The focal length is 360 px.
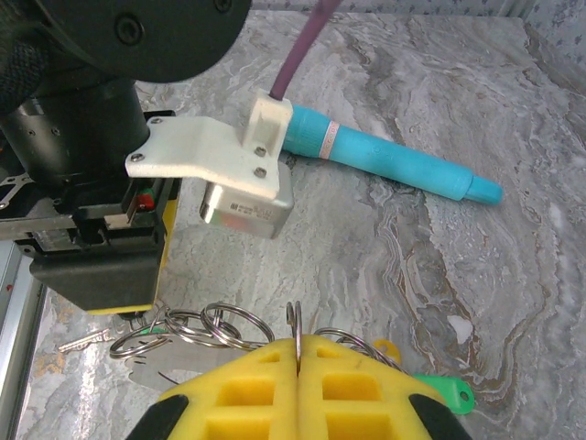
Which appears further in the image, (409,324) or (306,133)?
(306,133)

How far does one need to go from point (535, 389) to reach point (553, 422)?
2.0 centimetres

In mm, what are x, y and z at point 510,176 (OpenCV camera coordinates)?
(230, -47, 378)

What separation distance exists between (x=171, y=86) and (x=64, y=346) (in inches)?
11.57

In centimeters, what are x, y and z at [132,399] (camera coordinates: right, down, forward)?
(-9.8, 10.8, 21.3)

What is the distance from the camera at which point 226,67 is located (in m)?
0.442

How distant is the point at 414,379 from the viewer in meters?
0.068

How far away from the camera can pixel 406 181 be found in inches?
13.20

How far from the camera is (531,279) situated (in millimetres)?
301

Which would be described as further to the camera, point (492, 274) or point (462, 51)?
point (462, 51)

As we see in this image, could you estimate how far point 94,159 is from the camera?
13.9 cm

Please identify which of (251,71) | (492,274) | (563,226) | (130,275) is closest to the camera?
(130,275)

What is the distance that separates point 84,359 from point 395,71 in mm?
474

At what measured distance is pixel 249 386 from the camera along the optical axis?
0.237 ft

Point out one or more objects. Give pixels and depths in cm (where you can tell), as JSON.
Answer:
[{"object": "keyring", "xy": [295, 321]}, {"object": "teal tube", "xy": [385, 156], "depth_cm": 32.9}]

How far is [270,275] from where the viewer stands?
27.5 cm

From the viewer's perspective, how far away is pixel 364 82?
45.7cm

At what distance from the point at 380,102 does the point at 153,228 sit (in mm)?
353
